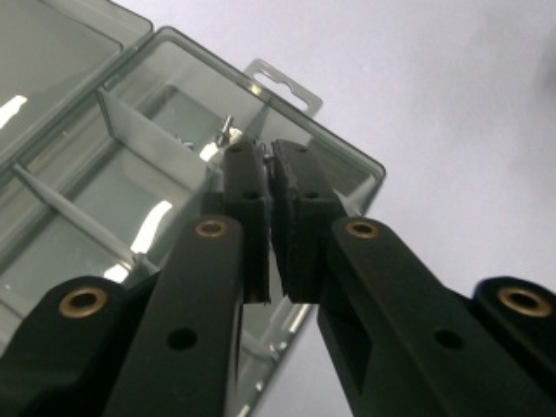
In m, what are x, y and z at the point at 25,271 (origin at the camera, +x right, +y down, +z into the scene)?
(-0.116, 0.029, 0.162)

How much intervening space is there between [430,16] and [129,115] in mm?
240

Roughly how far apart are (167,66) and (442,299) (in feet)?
0.632

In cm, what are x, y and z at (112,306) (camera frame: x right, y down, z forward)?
(-2.7, 1.6, 5.9)

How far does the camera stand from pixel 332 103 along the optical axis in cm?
23.8

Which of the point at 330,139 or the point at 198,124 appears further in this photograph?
the point at 198,124

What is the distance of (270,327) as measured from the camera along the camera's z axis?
181mm

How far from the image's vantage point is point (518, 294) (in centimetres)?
6.8

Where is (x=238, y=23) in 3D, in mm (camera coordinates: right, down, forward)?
(-26, -121, 244)

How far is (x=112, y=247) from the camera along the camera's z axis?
0.169 metres

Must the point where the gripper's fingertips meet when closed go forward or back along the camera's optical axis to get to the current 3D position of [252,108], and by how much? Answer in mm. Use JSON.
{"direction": "forward", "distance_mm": 85}

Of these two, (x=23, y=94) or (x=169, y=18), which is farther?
(x=169, y=18)

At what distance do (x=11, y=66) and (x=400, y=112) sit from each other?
9.12 inches

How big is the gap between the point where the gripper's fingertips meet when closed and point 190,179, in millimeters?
86

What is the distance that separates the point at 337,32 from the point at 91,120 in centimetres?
17.2

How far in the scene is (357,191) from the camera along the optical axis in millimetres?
199

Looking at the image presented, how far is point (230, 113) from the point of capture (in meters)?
0.210

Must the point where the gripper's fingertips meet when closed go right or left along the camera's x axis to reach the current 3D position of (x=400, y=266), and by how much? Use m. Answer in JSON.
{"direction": "right", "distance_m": 0.028}

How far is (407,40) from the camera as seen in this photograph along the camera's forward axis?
0.896 feet

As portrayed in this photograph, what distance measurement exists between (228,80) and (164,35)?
1.55 inches

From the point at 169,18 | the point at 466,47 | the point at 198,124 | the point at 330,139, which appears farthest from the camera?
the point at 466,47

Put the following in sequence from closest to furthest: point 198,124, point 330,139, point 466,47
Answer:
point 330,139 → point 198,124 → point 466,47

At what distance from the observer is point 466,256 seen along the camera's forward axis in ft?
0.726

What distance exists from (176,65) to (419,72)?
0.540 ft

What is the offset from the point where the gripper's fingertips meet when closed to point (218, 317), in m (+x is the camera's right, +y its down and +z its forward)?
(-0.004, 0.021, -0.051)

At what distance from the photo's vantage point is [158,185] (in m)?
0.193

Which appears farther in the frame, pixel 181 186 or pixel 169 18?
pixel 169 18
